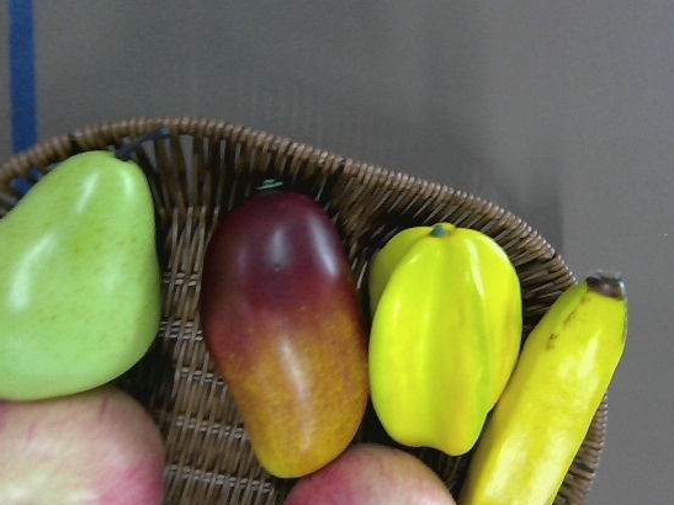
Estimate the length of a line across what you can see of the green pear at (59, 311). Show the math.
Physical size ~ 8.0 cm
Edges: (59, 164), (59, 394)
Apparent size = 394 - 164 = 230 px
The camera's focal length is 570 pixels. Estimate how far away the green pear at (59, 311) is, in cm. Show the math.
Distance = focal length * physical size / apparent size = 570 * 8.0 / 230 = 19.8 cm
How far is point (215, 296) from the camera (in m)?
0.208
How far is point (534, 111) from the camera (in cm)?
29.0
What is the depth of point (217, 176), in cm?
23.0
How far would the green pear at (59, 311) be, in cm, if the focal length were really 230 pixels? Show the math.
Distance = focal length * physical size / apparent size = 230 * 8.0 / 230 = 8.0 cm
